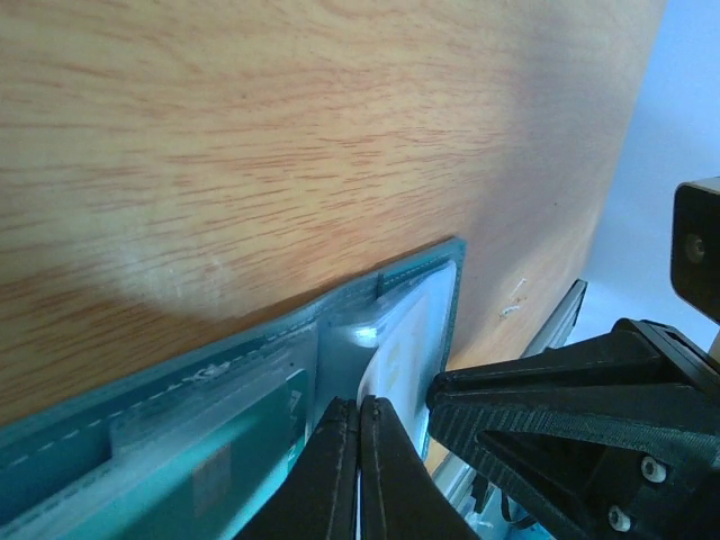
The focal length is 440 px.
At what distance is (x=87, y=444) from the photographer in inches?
2.45

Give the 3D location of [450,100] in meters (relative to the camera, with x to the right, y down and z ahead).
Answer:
(0.027, -0.048, 0.126)

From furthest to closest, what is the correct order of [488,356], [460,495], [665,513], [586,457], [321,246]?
[460,495] → [488,356] → [586,457] → [665,513] → [321,246]

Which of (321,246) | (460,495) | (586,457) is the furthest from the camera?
(460,495)

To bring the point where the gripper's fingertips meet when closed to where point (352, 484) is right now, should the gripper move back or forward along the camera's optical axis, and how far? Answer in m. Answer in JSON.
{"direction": "back", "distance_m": 0.028}

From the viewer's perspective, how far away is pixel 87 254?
0.056 meters

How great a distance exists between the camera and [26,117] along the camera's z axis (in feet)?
0.153

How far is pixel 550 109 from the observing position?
0.217m

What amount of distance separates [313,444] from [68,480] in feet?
0.115

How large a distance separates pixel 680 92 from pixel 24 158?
655 millimetres

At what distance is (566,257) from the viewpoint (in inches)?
16.16

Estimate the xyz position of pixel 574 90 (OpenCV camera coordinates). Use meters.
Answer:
(0.122, -0.099, 0.245)

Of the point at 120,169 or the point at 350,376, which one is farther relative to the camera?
the point at 350,376

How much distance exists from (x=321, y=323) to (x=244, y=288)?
0.023 meters

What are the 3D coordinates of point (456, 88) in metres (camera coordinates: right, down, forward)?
(0.029, -0.052, 0.127)

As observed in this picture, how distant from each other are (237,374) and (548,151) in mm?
216

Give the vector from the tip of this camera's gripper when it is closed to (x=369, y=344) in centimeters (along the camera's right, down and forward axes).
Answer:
(0.2, -1.7, 0.2)

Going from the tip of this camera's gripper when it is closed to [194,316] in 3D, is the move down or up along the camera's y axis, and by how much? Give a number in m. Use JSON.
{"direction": "up", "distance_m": 0.026}

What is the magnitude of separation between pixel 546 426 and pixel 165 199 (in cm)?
12.2

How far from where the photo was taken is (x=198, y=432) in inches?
2.89

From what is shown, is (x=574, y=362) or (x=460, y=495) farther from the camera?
(x=460, y=495)

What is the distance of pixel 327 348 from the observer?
99 millimetres

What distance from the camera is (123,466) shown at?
0.064 metres

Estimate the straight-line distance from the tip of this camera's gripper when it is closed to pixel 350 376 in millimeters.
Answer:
10

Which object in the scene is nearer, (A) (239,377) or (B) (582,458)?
(A) (239,377)

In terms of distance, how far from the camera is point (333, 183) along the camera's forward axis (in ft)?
0.305

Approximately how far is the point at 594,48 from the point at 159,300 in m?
0.287
